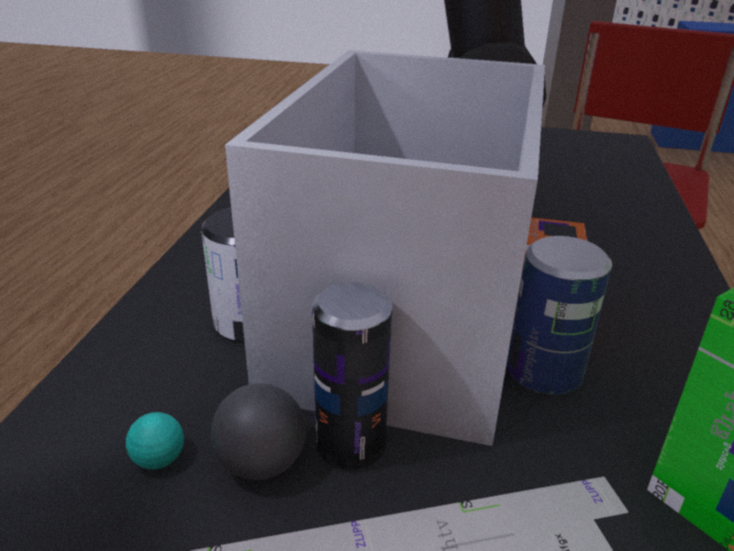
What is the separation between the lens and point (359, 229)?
1.395 feet

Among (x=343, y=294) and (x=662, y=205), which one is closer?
(x=343, y=294)

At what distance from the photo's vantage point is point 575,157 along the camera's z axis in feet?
3.380

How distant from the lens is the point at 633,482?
1.524ft

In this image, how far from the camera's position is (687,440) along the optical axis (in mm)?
418

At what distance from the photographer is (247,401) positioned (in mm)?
434

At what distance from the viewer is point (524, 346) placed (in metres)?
0.530

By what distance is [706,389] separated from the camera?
396mm

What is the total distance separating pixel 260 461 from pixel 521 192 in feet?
0.796

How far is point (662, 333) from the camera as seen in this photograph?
62.2 centimetres

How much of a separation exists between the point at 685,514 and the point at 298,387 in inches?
11.52

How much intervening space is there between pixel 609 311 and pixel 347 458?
13.38 inches

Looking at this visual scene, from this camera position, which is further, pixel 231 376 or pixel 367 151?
pixel 367 151

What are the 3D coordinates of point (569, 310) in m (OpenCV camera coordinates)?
(0.156, 0.027, 0.494)

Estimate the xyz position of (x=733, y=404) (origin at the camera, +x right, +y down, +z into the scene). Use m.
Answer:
(0.220, 0.078, 0.384)

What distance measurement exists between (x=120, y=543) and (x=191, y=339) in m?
0.218

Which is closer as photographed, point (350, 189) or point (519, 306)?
point (350, 189)

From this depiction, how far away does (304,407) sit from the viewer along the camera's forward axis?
52.2cm

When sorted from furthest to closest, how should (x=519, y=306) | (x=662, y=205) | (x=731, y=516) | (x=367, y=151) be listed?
(x=662, y=205) > (x=367, y=151) > (x=519, y=306) > (x=731, y=516)

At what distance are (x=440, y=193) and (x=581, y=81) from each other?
5.869 ft

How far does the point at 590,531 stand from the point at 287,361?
247mm

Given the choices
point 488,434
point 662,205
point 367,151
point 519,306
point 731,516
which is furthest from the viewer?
point 662,205

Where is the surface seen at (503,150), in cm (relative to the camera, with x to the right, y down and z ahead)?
(14.3, -13.1, 67.0)
